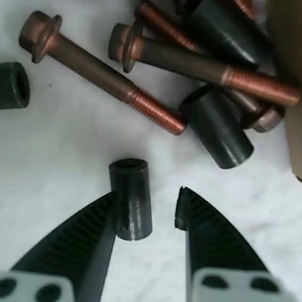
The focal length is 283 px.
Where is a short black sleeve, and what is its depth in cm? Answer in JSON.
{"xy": [130, 195], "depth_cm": 13.6}
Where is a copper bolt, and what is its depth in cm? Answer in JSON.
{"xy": [100, 78], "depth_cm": 12.2}
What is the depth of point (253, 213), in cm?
16.0
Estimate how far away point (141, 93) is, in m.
0.13
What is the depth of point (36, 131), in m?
0.14
